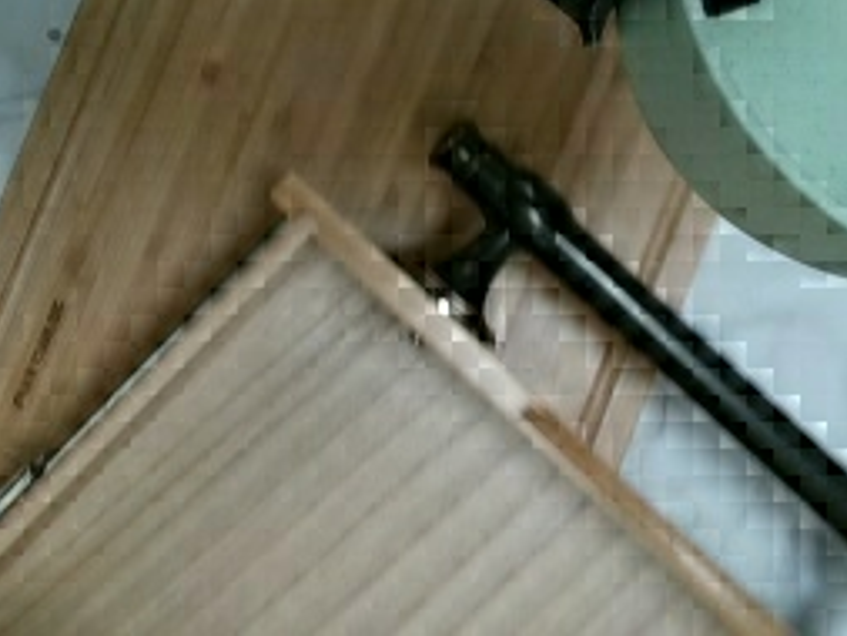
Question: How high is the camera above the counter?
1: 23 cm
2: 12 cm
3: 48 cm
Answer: 3

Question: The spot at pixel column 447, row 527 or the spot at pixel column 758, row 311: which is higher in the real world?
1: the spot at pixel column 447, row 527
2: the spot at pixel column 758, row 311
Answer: 1

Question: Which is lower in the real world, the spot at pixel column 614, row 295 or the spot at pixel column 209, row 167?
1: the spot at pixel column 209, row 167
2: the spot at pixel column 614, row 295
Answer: 1

